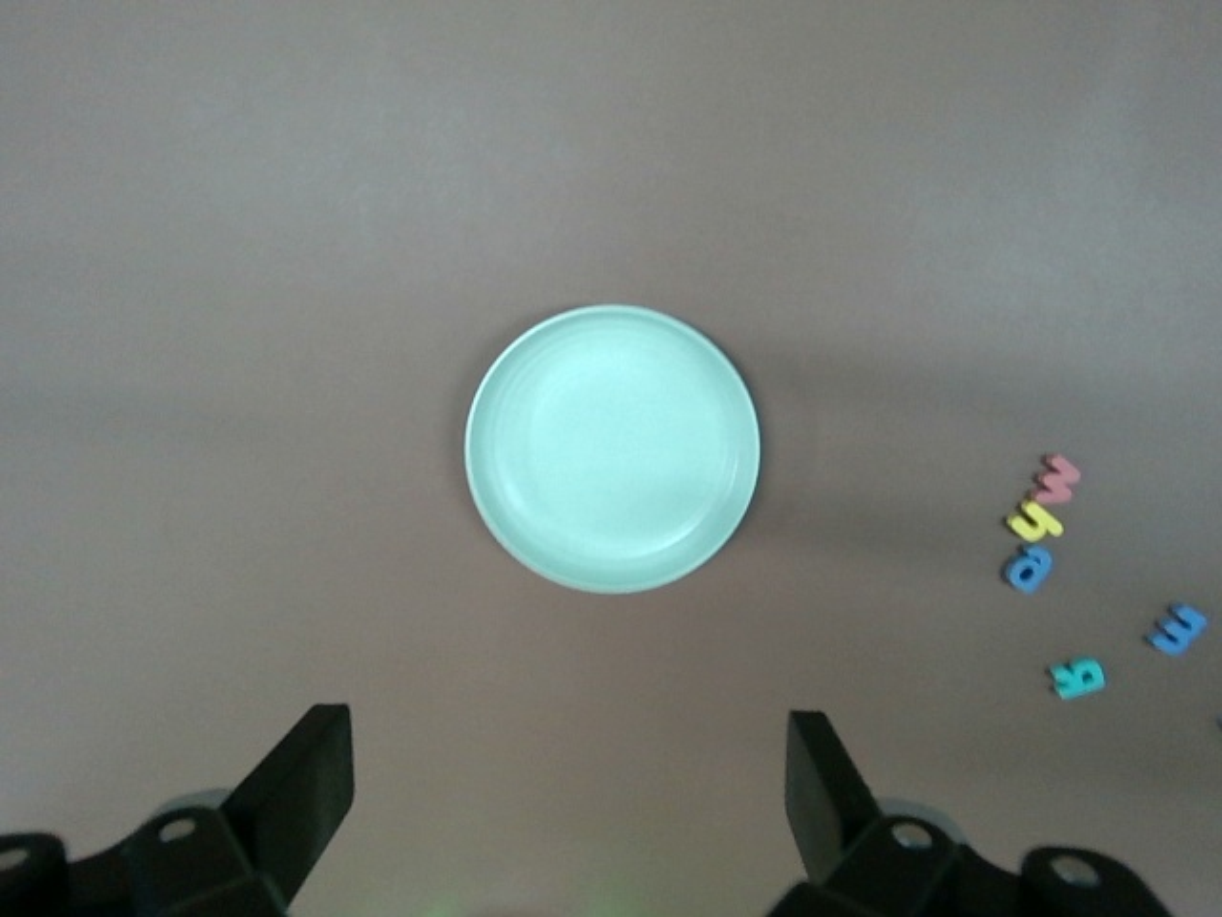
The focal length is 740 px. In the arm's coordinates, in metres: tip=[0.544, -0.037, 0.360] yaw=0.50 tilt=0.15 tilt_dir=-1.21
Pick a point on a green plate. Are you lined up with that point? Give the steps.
Green plate: pixel (613, 428)
Going straight down, the gripper lands at: (612, 433)
Gap right in the picture ≈ 0.001 m
Gap up in the picture ≈ 0.003 m
Picture right, in the arm's axes = (cos(yaw), sin(yaw)) = (cos(0.50), sin(0.50)) = (0.878, 0.479)
Picture up, in the arm's axes = (-sin(yaw), cos(yaw)) = (-0.479, 0.878)
Move = gap right * picture right + gap up * picture up = 0.001 * (0.878, 0.479) + 0.003 * (-0.479, 0.878) = (-0.001, 0.003) m
Target = tip + move = (0.544, -0.037) + (-0.001, 0.003) = (0.543, -0.034) m
Length of the move = sqrt((-0.001)^2 + 0.003^2) = 0.003 m
Lined up (within 0.02 m)? 0.003 < 0.02, so yes
